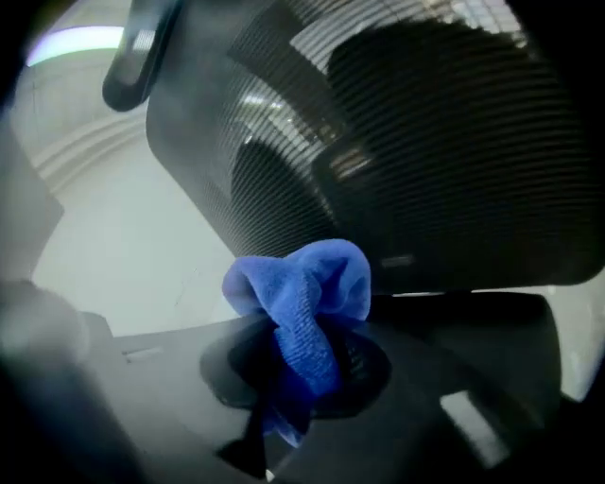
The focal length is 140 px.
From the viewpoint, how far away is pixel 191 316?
2.759 feet

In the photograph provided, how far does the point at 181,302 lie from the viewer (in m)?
0.84

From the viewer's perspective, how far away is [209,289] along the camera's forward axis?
3.280ft

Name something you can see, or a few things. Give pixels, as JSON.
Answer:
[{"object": "crumpled blue cloth", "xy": [305, 283]}]

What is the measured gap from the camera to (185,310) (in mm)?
835

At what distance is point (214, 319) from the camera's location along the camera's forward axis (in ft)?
2.83
